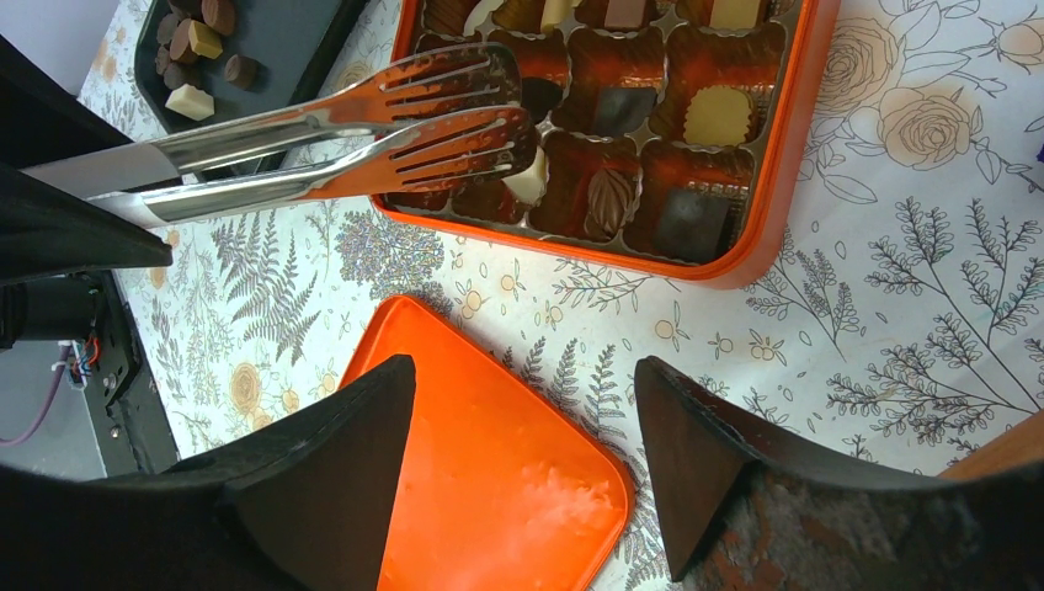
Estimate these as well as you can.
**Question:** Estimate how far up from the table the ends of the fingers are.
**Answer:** The drop is 11.1 cm.

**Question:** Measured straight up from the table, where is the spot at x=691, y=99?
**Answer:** It's 2.1 cm up.

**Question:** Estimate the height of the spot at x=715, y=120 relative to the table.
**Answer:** It's 2.1 cm up.

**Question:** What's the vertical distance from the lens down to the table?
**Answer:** It's 23.9 cm up.

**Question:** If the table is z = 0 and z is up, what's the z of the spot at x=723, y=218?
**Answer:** It's 1.8 cm up.

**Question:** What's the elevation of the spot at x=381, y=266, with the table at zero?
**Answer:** Its height is 0.0 cm.

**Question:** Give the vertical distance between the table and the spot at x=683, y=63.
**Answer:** It's 3.3 cm up.

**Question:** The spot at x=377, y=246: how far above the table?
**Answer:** It's 0.0 cm up.

